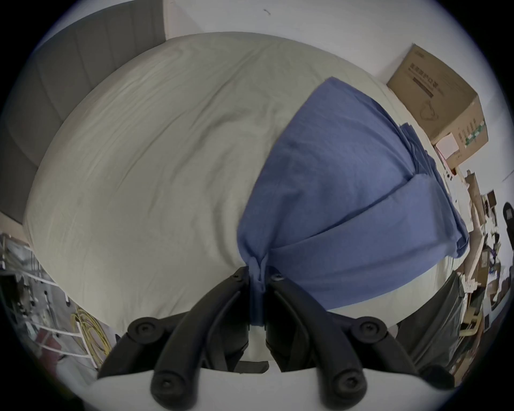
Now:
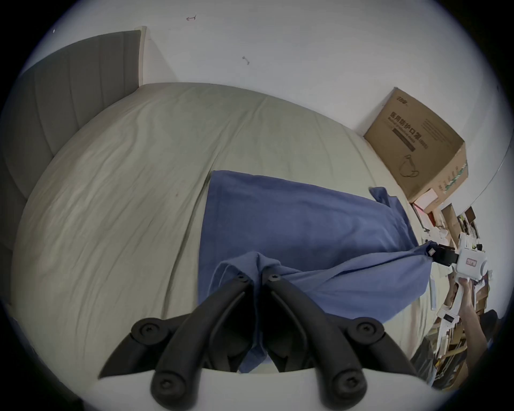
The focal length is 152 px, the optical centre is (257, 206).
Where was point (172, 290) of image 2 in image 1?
[218, 93]
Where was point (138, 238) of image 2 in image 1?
[192, 79]
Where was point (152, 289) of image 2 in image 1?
[201, 94]
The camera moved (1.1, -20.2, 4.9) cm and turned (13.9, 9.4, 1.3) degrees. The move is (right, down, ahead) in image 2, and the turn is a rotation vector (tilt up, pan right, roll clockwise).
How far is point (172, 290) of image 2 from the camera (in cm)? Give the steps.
In image 1: (218, 93)
Lens distortion: too large to triangulate
Depth by eye ~ 13.7 cm
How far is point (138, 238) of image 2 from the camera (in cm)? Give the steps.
In image 1: (192, 79)
Lens distortion: too large to triangulate
Depth by eye ~ 15.5 cm
